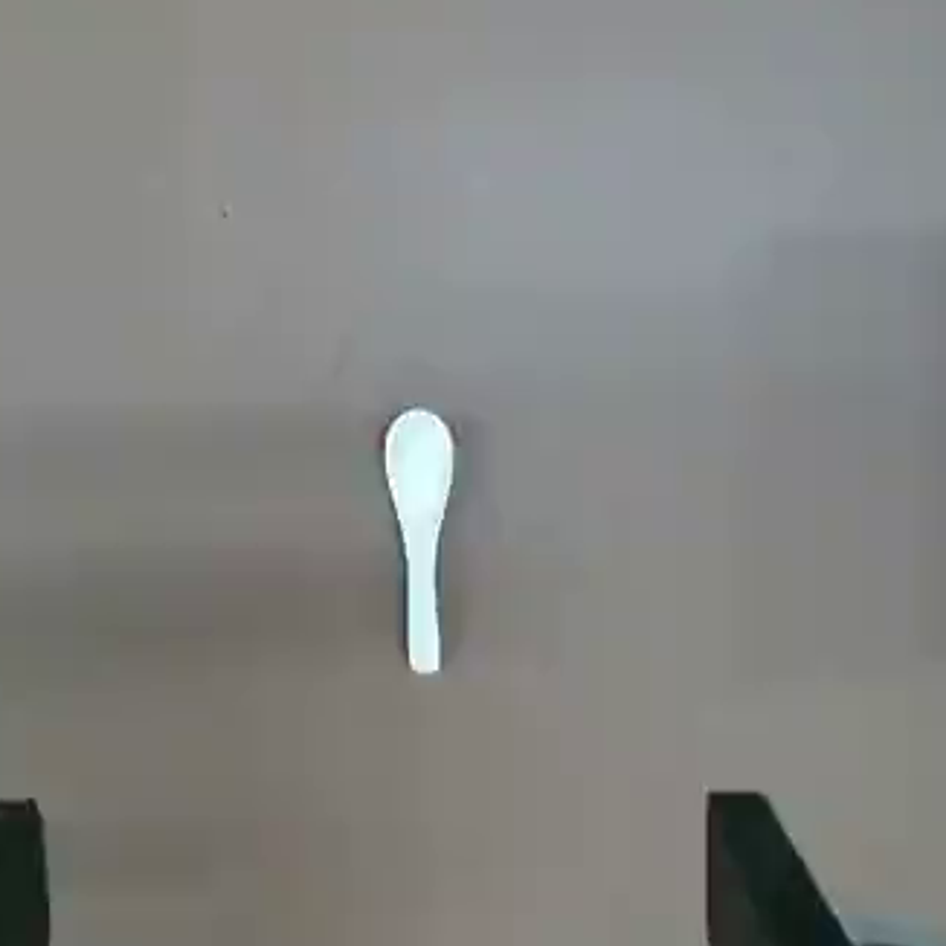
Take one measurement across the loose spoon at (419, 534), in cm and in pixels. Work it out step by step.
Physical size ≈ 14.5 cm
Edges: (419, 410), (419, 671)
Apparent size = 671 - 410 = 261 px
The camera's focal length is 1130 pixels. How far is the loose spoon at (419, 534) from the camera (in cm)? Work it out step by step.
Distance from the camera = focal length × physical size / apparent size = 1130 × 14.5 / 261 = 62.8 cm
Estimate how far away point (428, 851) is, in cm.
63.4
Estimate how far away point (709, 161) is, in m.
0.599
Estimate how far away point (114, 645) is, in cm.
62.0
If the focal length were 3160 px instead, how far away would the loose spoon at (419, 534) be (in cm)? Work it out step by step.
Distance from the camera = focal length × physical size / apparent size = 3160 × 14.5 / 261 = 175.6 cm
